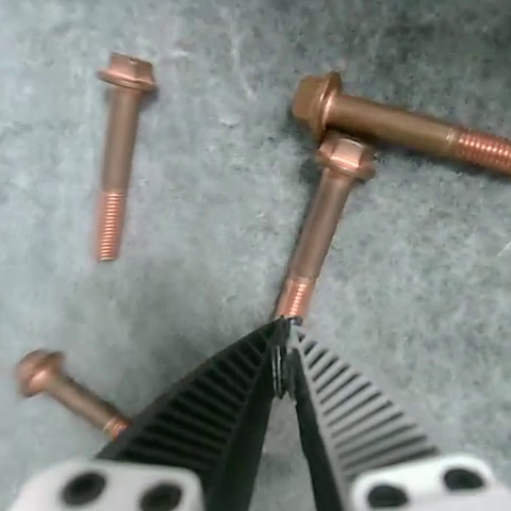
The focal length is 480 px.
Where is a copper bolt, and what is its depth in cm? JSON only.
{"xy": [346, 160], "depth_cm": 14.0}
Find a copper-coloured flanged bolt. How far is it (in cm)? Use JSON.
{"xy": [323, 106], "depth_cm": 14.2}
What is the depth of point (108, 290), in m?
0.194
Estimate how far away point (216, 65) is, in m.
0.161
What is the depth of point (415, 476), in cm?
7.3
